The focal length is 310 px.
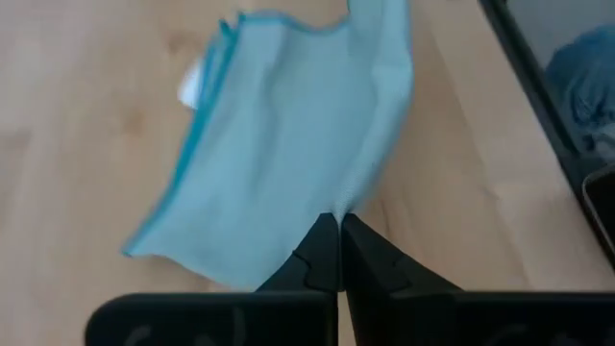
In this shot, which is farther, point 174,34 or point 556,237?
point 174,34

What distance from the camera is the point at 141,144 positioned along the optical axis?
0.230m

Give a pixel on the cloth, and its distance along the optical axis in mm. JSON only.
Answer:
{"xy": [287, 144], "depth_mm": 209}

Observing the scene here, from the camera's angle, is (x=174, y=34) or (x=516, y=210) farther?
(x=174, y=34)

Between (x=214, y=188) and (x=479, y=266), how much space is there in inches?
6.53

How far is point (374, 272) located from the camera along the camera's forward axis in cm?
6.6

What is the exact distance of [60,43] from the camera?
0.287 m

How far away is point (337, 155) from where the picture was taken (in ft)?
0.638

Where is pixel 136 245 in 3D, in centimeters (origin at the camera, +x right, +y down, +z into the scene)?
(-10.9, 4.4, 19.4)

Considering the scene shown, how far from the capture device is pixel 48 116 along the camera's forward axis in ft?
0.827

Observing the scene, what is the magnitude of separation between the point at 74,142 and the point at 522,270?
0.316 m

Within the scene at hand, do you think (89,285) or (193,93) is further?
(193,93)

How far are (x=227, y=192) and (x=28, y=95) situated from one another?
214mm

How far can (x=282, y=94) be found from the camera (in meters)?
0.224

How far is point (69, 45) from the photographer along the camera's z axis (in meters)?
0.285

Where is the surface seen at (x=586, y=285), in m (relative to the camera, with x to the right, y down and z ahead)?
(0.146, 0.058, 0.162)

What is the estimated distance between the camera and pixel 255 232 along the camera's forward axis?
192 mm

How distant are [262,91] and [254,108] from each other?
14 mm
